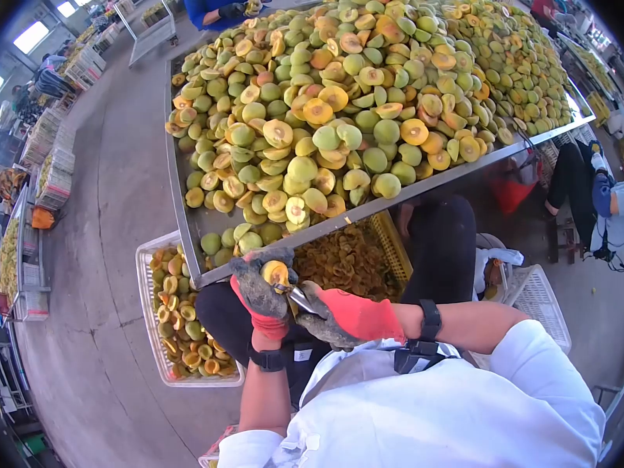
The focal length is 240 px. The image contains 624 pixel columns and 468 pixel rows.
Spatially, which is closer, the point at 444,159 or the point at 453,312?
the point at 453,312

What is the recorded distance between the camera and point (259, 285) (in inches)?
10.71

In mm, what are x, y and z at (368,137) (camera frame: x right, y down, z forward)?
(128, -220, 504)

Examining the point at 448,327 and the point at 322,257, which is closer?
the point at 448,327

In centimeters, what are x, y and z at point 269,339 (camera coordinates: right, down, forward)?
(-6.0, 14.8, 31.2)

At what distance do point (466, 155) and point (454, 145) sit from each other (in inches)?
1.92

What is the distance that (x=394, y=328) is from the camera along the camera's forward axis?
26.0cm

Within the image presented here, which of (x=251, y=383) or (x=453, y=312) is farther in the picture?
(x=251, y=383)

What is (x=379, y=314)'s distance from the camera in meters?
0.274

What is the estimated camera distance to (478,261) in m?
0.549

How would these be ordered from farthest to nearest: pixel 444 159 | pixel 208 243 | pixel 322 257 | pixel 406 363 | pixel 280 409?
pixel 322 257, pixel 208 243, pixel 444 159, pixel 280 409, pixel 406 363

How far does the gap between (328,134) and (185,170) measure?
1.415 ft

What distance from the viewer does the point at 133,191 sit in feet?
3.480

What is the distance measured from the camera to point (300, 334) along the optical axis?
1.238ft

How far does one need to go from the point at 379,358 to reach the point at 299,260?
53.9 centimetres

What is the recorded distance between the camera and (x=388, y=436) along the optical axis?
166 millimetres

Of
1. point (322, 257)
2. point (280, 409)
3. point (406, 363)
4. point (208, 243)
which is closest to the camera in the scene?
point (406, 363)

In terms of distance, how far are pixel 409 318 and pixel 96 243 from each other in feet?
5.460

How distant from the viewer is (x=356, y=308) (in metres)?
0.285

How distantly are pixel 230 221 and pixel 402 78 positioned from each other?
545mm

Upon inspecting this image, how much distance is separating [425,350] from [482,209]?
109.5 cm

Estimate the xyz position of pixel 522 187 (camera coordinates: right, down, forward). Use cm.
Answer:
(92.6, -21.7, 73.8)

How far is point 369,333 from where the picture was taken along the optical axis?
269mm
